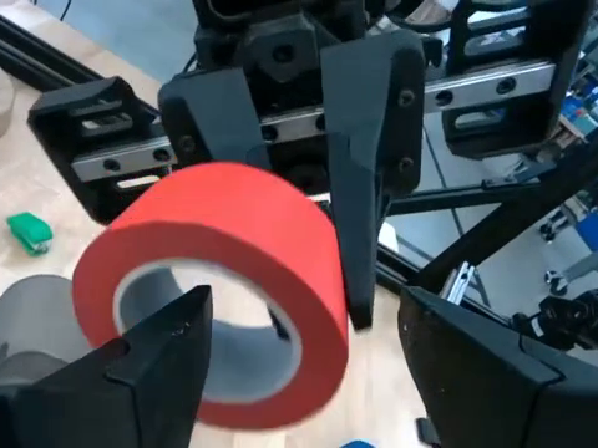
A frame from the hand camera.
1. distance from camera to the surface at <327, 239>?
Around 90 mm.
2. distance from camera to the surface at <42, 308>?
Around 243 mm.
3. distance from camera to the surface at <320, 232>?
Around 88 mm.
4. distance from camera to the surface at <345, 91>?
Around 123 mm.
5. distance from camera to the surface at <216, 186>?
Around 84 mm.
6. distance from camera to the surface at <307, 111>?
Around 144 mm.
